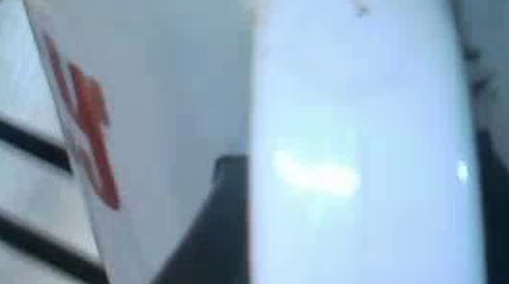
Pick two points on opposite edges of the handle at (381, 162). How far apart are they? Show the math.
Physical span: about 1.7 cm
Opposite edges: (250, 168), (474, 158)
Apparent span = sqrt((474 - 250)^2 + (168 - 158)^2) = 224 px
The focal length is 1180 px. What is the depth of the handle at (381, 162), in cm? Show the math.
Distance = focal length * physical span / apparent span = 1180 * 1.7 / 224 = 9.0 cm
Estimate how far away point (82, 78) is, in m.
0.132
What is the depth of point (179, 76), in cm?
12.1
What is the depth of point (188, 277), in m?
0.083
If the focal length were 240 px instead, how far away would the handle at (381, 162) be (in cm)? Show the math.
Distance = focal length * physical span / apparent span = 240 * 1.7 / 224 = 1.8 cm
